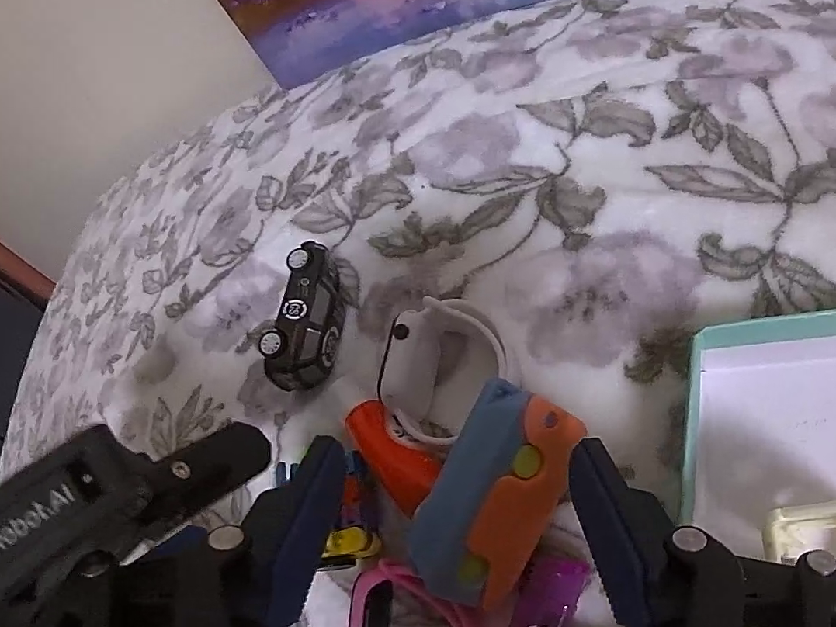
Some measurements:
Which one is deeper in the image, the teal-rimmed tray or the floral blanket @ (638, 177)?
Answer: The floral blanket
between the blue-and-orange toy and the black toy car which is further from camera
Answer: The black toy car
